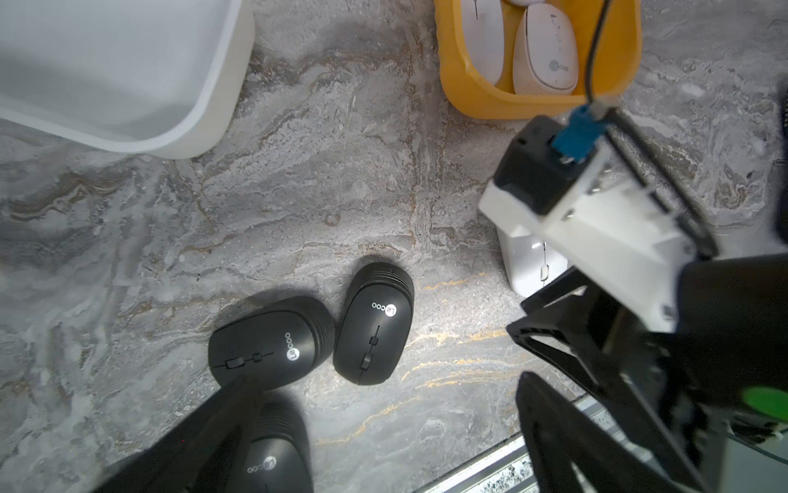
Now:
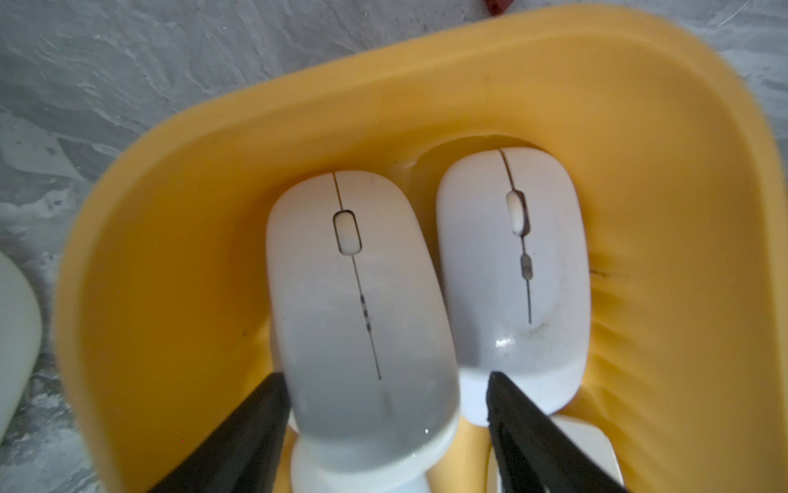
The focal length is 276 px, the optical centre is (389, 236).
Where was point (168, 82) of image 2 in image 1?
out of view
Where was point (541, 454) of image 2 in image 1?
on the gripper
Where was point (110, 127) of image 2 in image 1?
out of view
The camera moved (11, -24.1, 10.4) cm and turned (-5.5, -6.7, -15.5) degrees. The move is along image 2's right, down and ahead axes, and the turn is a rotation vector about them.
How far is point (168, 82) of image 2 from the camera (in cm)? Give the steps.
Same point in image 1: out of view, so can't triangulate
Estimated depth ≈ 11.3 cm
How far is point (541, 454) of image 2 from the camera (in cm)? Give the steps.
Same point in image 1: it moves with the camera, so can't triangulate
Estimated depth ≈ 6.5 cm
